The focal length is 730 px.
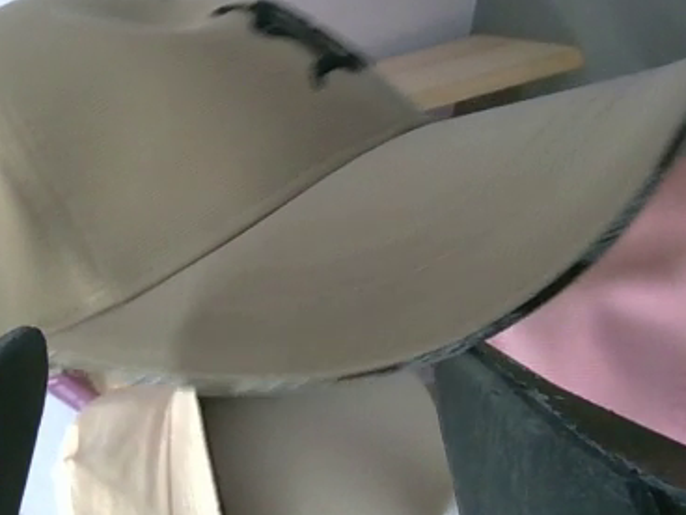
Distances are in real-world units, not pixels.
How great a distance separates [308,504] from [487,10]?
1.708ft

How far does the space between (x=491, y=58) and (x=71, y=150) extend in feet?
1.66

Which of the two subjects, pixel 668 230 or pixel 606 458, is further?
pixel 668 230

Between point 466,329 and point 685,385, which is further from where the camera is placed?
point 685,385

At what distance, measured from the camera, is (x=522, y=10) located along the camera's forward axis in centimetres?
65.8

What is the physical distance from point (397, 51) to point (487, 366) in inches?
27.28

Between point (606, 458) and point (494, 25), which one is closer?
point (606, 458)

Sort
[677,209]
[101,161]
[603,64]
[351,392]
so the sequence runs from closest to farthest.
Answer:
1. [101,161]
2. [677,209]
3. [351,392]
4. [603,64]

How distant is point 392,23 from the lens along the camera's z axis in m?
0.73

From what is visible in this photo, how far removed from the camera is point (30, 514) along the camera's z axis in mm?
841

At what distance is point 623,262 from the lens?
0.670 ft

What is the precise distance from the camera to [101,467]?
1.435 ft

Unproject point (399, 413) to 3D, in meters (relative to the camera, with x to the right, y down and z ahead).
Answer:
(0.035, 0.098, 0.472)

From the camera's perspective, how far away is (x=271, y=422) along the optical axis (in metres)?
0.44

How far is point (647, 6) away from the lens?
0.49m

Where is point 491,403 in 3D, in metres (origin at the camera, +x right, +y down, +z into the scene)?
(0.023, 0.023, 0.117)

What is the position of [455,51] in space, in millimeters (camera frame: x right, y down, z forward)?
(106, -197, 709)

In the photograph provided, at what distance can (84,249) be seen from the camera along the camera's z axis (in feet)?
0.57

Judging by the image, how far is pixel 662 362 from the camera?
18.6cm

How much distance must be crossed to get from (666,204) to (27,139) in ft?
0.55

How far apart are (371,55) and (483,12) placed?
0.385 ft

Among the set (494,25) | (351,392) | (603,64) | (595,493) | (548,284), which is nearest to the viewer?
(595,493)

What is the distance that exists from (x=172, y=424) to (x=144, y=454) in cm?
2.7
